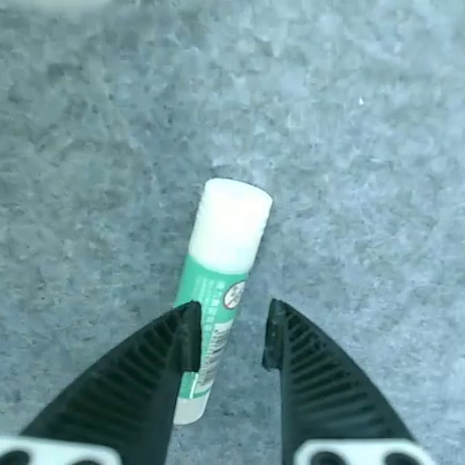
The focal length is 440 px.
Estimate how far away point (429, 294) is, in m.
0.145
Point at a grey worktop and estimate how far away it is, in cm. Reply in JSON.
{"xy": [414, 146], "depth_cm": 12.7}
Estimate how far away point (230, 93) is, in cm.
12.3
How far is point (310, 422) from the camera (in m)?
0.083
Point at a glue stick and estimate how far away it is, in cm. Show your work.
Location: (219, 282)
Edges: (177, 294), (235, 311)
Apparent span = √((235 − 177)² + (311 − 294)²) = 60 px
Physical span ≈ 1.9 cm
Depth = focal length × physical span / apparent span = 440 × 1.9 / 60 = 13.9 cm
